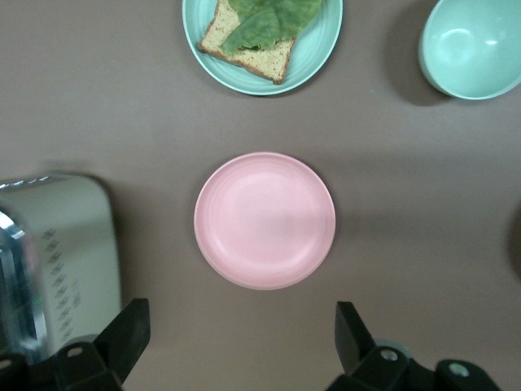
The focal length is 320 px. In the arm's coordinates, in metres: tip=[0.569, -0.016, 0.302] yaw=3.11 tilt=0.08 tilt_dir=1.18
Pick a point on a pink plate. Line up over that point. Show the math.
Pink plate: pixel (264, 216)
Spot straight below the gripper: (261, 208)
Offset right in the image ≈ 0.003 m
Offset up in the image ≈ -0.012 m
Image right, in the arm's axes = (cos(yaw), sin(yaw)) = (cos(3.11), sin(3.11)) = (-1.000, 0.032)
Image up, in the arm's axes = (-sin(yaw), cos(yaw)) = (-0.032, -1.000)
Move = offset right × image right + offset up × image up = 0.003 × (-1.000, 0.032) + (-0.012) × (-0.032, -1.000) = (-0.003, 0.012) m
Target = tip + move = (0.569, -0.016) + (-0.003, 0.012) = (0.566, -0.004) m
Distance to move = √((-0.003)² + 0.012²) = 0.012 m
Lined up before the move (within 0.02 m)? 0.012 < 0.02, so yes
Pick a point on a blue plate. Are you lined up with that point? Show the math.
Blue plate: pixel (315, 42)
Spot straight below the gripper: (261, 208)
Offset right in the image ≈ 0.073 m
Offset up in the image ≈ 0.218 m
Image right, in the arm's axes = (cos(yaw), sin(yaw)) = (cos(3.11), sin(3.11)) = (-1.000, 0.032)
Image up, in the arm's axes = (-sin(yaw), cos(yaw)) = (-0.032, -1.000)
Move = offset right × image right + offset up × image up = 0.073 × (-1.000, 0.032) + 0.218 × (-0.032, -1.000) = (-0.080, -0.216) m
Target = tip + move = (0.569, -0.016) + (-0.080, -0.216) = (0.489, -0.232) m
Distance to move = √((-0.080)² + (-0.216)²) = 0.230 m
Lined up (within 0.02 m)? 0.230 ≥ 0.02, so no
